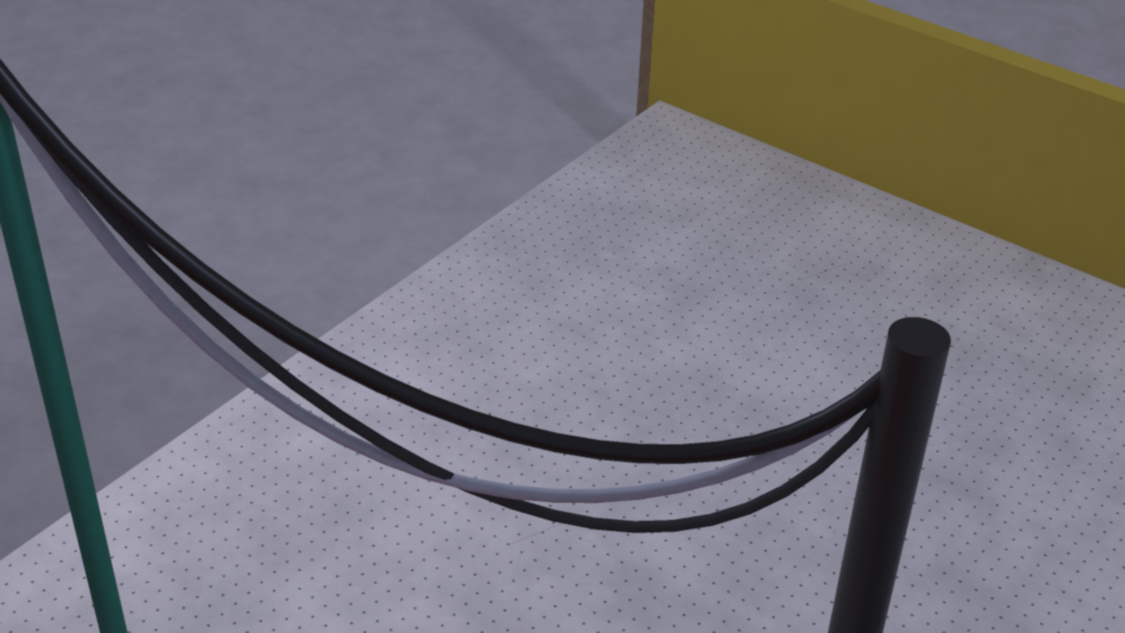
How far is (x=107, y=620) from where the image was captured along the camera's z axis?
2.588 ft

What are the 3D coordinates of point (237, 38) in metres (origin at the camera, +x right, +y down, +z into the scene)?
(-0.586, -0.502, 2.827)

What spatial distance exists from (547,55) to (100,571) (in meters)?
2.13

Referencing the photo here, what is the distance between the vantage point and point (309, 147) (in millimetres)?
2551

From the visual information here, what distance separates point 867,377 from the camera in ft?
3.66

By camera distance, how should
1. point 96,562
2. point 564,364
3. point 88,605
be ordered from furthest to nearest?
1. point 564,364
2. point 88,605
3. point 96,562

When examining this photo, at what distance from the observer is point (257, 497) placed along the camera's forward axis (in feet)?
3.31

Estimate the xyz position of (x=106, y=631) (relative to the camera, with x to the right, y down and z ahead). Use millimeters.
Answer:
(-231, 160, 794)

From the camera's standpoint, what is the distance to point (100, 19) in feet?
9.41

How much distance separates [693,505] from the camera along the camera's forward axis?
3.323ft

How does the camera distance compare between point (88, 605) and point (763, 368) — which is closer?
point (88, 605)

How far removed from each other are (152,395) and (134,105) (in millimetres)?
751

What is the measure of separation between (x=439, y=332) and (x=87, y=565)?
1.375 ft

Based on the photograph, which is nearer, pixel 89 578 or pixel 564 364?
pixel 89 578

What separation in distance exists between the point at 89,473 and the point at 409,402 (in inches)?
6.85

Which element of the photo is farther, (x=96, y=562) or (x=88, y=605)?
(x=88, y=605)

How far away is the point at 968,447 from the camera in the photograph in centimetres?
106.2

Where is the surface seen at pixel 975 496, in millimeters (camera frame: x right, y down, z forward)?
(270, 118, 1026)

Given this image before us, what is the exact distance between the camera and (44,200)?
2416 mm

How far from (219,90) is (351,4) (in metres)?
0.38

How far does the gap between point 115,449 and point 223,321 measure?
1.41 m

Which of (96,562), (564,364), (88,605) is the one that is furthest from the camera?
(564,364)

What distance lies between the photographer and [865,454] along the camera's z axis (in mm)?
643
